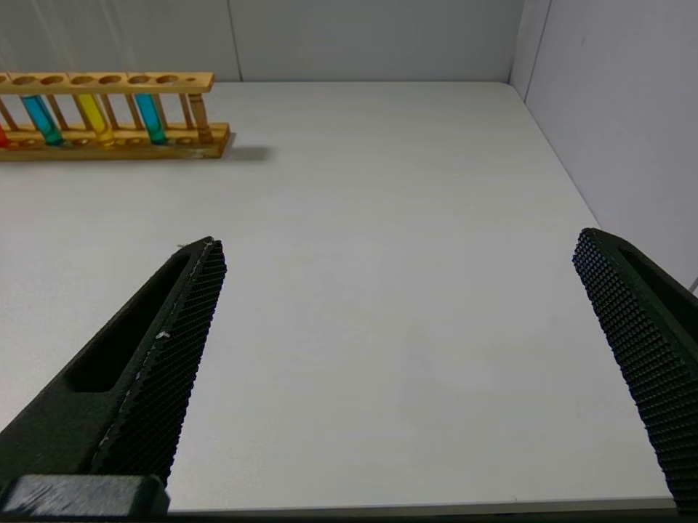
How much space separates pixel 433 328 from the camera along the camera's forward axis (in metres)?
0.367

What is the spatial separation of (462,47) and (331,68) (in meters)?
0.211

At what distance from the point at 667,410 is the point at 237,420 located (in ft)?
0.789

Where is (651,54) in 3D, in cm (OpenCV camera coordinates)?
(27.2, -18.6, 41.6)

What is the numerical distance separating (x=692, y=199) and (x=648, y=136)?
0.084m

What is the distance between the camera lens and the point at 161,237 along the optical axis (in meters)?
0.439

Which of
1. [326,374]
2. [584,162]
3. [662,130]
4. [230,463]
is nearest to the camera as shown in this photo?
[230,463]

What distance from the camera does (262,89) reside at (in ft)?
2.498

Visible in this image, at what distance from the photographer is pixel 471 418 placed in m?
0.304

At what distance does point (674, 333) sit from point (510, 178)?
50.3cm

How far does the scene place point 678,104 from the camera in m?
0.381

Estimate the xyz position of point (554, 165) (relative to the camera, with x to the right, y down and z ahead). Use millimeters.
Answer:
(257, -119, 584)

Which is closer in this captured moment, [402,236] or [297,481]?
[297,481]

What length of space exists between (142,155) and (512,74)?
22.98 inches

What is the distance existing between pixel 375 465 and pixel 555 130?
20.19 inches

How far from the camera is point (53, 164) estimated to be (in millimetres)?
539

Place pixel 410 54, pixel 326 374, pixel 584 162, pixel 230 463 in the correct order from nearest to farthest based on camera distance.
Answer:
1. pixel 230 463
2. pixel 326 374
3. pixel 584 162
4. pixel 410 54

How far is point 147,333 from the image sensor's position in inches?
3.47

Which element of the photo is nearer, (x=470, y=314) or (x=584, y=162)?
(x=470, y=314)

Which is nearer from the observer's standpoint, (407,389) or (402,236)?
(407,389)

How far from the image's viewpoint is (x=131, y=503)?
0.183ft

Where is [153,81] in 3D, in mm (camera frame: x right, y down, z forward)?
(-215, -197, 527)

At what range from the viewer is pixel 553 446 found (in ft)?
0.958
